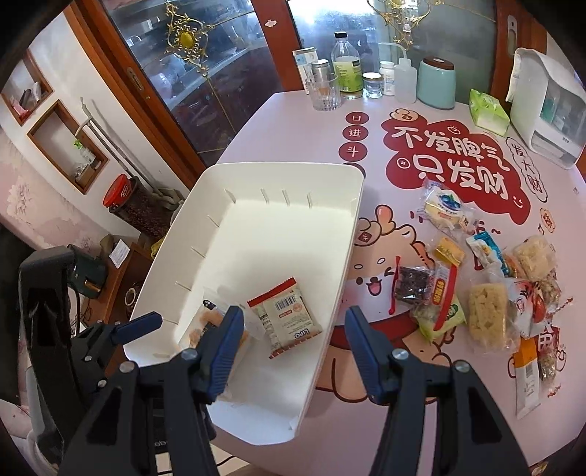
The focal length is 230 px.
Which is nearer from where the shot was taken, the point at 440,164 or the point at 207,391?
the point at 207,391

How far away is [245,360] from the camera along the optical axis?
25.5 centimetres

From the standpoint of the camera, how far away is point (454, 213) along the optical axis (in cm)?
23.2

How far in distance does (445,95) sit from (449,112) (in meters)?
0.048

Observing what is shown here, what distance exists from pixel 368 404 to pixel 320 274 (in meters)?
0.174

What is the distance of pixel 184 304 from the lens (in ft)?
1.021

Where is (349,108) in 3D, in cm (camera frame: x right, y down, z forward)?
(13.6, -35.3, 45.6)

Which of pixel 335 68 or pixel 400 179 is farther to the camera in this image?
pixel 335 68

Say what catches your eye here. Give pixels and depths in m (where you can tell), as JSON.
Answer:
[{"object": "orange snack pack", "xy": [205, 322], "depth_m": 0.244}, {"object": "green tissue pack", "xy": [489, 112]}, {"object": "white bin", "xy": [205, 205], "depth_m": 0.330}, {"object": "glass", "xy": [324, 92]}, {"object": "white appliance", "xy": [546, 106]}, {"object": "teal canister", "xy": [436, 84], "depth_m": 0.345}]

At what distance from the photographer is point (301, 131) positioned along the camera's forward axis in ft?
1.460

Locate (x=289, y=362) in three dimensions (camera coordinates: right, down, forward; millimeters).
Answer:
(-6, 130, 242)

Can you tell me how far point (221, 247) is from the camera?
0.344 metres

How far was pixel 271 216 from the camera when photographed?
1.135 feet

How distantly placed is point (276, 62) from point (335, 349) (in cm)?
73.1

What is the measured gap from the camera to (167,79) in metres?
0.612

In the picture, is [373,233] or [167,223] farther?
[167,223]

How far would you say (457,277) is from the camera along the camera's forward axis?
0.236 meters

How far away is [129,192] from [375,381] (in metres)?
1.282
